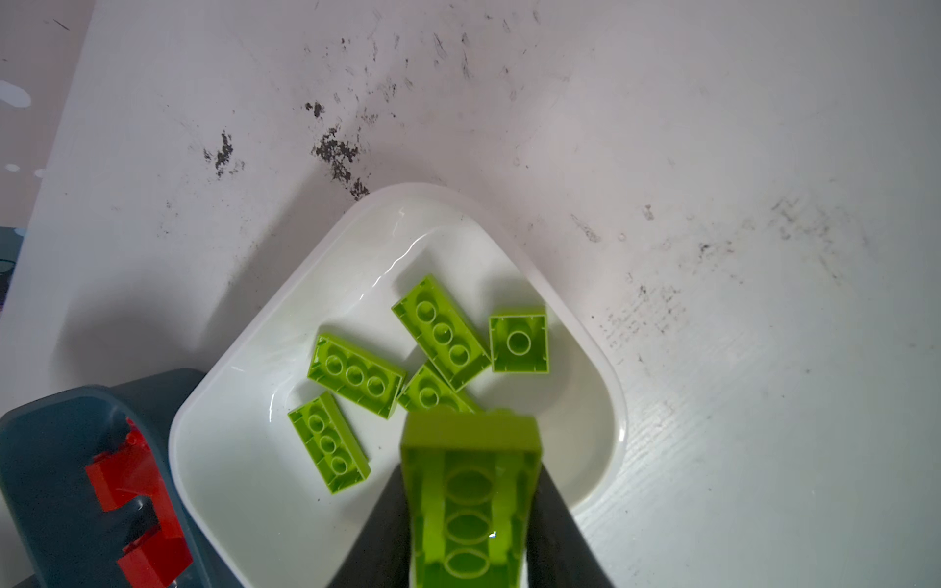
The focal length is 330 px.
### If you cut the picture in two and binned the half without the green lego @ x=325, y=433, which half, right or left, did you bin?
1. right
2. left
1.

### Rotate the picture 90 degrees clockwise: which edge, bottom or top, is the white container @ x=279, y=527 now closer to?
1. bottom
2. top
2.

